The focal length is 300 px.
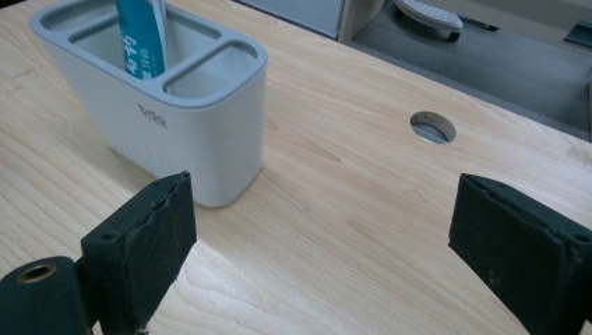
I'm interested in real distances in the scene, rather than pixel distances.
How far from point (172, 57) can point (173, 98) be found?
0.104m

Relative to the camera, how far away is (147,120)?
0.601 feet

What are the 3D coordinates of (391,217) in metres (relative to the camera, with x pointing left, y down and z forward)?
(-0.081, 0.042, 0.256)

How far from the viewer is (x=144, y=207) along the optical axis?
2.80 inches

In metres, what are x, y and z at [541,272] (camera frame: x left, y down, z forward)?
(-0.052, 0.022, 0.063)

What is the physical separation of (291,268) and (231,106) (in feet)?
0.407

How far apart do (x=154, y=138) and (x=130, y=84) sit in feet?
0.145

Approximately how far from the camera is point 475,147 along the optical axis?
0.316 m

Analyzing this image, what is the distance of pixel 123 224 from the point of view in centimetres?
6.4

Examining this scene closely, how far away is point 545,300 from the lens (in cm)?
6.3

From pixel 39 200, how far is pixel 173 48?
16.0cm

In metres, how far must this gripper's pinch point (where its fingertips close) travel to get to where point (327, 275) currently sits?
0.131

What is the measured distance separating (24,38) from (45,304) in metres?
0.462

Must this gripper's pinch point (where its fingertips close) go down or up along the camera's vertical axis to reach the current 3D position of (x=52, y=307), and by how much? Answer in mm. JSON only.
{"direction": "down", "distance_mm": 16}

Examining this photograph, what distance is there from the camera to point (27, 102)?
300 millimetres

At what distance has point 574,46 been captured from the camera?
3.445 feet

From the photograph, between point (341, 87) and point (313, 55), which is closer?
point (341, 87)

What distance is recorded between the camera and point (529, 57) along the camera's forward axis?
1.661 m

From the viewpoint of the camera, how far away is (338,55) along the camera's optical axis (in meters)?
0.400

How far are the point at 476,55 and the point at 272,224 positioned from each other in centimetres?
183.0

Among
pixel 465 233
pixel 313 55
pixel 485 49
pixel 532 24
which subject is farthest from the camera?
pixel 485 49

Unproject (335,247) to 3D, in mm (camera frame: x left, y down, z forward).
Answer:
(-31, 62, 235)

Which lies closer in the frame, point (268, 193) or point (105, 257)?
point (105, 257)

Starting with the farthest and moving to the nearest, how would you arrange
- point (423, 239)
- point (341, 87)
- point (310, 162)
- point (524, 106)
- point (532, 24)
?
point (524, 106) → point (532, 24) → point (341, 87) → point (310, 162) → point (423, 239)

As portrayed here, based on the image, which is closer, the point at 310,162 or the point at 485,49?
the point at 310,162

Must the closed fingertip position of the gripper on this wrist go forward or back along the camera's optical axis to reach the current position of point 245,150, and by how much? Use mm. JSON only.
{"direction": "forward", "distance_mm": 103}

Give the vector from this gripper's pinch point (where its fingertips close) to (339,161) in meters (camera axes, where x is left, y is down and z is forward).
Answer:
(-0.033, -0.012, 0.176)
